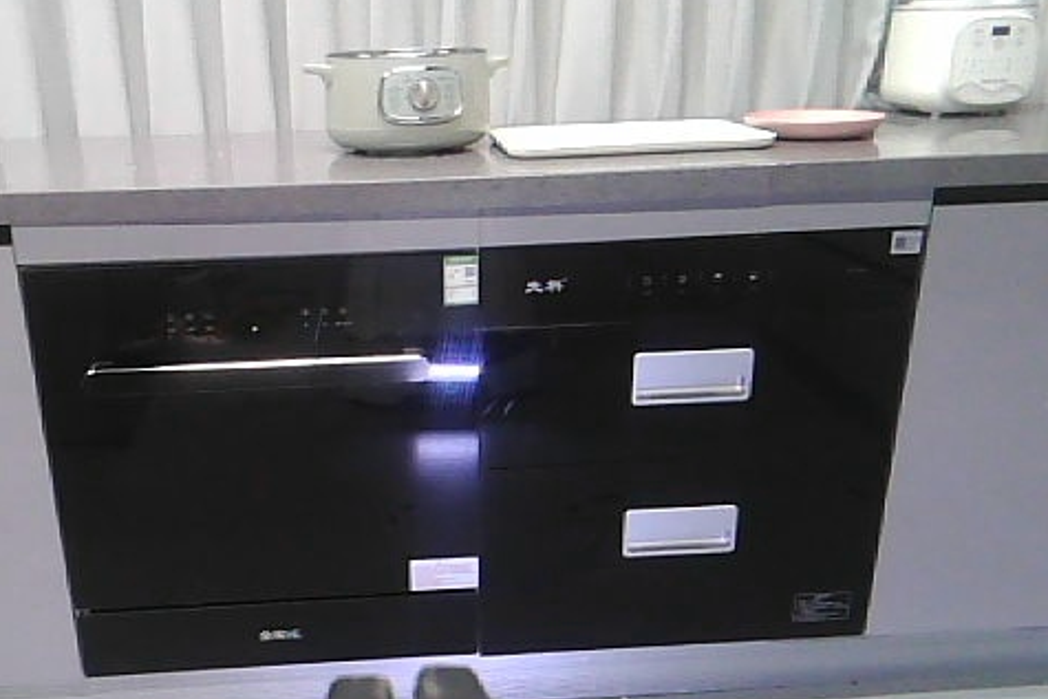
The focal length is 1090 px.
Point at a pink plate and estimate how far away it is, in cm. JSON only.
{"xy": [815, 124], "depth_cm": 153.3}
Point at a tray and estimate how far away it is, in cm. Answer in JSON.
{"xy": [634, 137], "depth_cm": 156.8}
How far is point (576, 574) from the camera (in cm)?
159.0
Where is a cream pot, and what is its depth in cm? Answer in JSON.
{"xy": [404, 98], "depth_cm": 148.9}
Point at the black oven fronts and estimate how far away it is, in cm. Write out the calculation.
Pixel: (243, 495)
Opposite edges: (53, 471), (897, 427)
Size in pixels = √((897 − 53)² + (471 − 427)²) = 845 px
Real size ≈ 115.9 cm
Distance from the camera = focal length × real size ÷ size in pixels = 1090 × 115.9 ÷ 845 = 149.5 cm
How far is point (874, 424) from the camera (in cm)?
152.3
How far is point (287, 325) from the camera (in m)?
1.412
